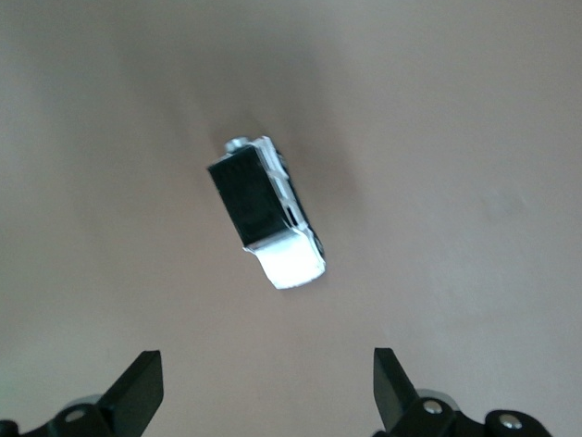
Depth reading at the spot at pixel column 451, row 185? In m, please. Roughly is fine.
0.29
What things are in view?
A toy car and two gripper fingers
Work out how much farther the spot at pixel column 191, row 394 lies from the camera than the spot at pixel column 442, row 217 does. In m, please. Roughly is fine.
0.09
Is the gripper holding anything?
No
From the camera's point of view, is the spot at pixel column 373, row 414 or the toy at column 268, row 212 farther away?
spot at pixel column 373, row 414
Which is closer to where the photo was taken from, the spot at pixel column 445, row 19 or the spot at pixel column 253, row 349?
spot at pixel column 445, row 19
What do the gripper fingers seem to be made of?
Black plastic or metal
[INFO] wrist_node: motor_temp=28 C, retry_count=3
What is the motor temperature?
28 C
